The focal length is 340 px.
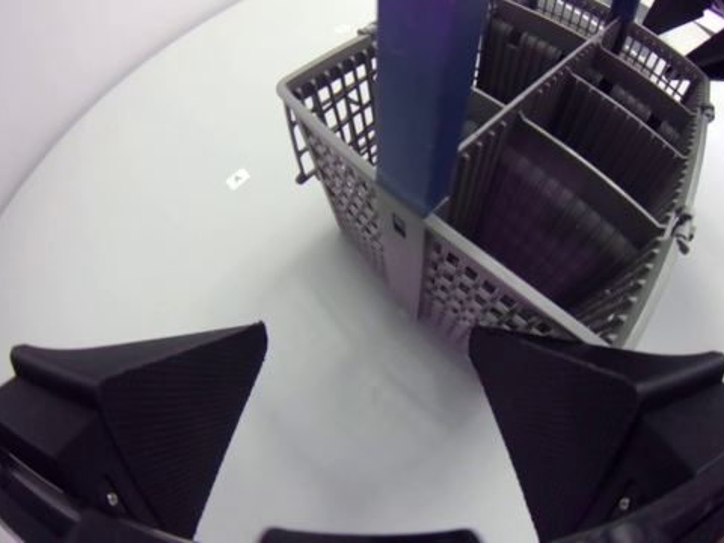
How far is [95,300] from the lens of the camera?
0.229m

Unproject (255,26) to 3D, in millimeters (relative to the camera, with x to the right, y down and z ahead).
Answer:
(-149, -332, 363)

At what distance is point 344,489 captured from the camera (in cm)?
16.4

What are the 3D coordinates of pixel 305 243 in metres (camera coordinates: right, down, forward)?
(-0.037, -0.018, 0.224)

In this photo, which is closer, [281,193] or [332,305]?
[332,305]

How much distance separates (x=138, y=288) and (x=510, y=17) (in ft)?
1.114

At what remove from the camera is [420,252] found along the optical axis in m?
0.120

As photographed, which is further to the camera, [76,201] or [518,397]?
[76,201]

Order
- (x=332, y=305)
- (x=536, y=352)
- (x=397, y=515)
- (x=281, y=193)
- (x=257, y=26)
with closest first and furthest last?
(x=536, y=352) → (x=397, y=515) → (x=332, y=305) → (x=281, y=193) → (x=257, y=26)

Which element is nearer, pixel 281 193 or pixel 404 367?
pixel 404 367

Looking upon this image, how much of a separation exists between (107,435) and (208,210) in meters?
0.232

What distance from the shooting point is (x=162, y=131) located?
0.972 ft

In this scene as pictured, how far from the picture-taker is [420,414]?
0.176 meters

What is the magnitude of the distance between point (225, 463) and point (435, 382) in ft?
0.448

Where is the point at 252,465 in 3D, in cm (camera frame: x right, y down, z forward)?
(-6.5, 11.7, 17.4)

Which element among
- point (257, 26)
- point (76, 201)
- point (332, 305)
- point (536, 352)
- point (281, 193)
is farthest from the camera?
point (257, 26)

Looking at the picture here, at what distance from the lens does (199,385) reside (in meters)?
0.071

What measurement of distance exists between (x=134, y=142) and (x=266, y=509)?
36.9 cm

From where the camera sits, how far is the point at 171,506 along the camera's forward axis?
53 mm

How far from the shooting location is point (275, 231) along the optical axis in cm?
23.0

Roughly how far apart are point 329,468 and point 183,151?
0.949 ft

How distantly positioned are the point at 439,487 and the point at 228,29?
563mm

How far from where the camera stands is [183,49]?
37.3cm
